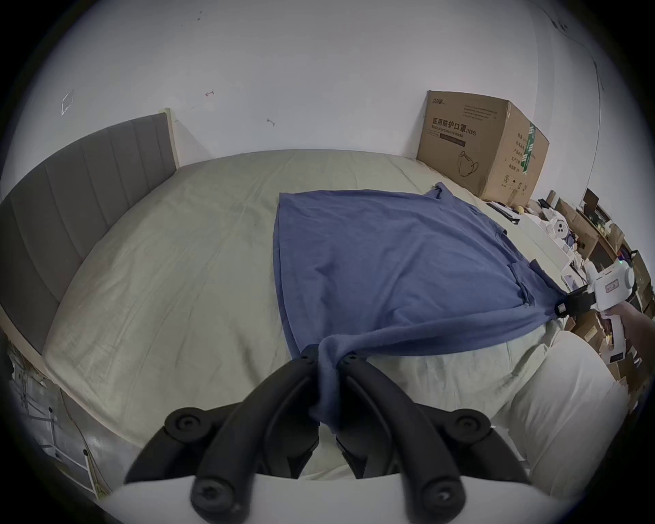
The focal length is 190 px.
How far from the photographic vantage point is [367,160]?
0.825m

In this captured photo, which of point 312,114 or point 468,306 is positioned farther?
point 312,114

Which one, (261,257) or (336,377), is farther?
(261,257)

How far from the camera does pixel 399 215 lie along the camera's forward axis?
0.412 meters

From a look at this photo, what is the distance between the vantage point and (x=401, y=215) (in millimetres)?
412

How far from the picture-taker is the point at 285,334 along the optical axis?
20.3 centimetres

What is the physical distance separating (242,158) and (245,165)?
18.8cm

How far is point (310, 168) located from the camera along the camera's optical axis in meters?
0.648

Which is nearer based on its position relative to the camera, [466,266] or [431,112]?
[466,266]

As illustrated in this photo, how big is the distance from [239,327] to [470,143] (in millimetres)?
1104

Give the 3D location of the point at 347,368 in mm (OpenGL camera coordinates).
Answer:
(9, -47, -78)

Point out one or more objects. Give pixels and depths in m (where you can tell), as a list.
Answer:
- grey headboard (82,184)
- shirt (390,255): 0.305 m

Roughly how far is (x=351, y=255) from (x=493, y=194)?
2.884 ft

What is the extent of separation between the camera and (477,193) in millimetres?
678

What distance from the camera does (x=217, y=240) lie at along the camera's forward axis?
319 millimetres

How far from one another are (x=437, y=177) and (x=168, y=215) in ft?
3.487

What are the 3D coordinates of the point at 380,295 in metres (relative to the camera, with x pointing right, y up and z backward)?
(0.068, -0.042, -0.243)

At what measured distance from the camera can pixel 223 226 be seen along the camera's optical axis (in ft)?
1.159
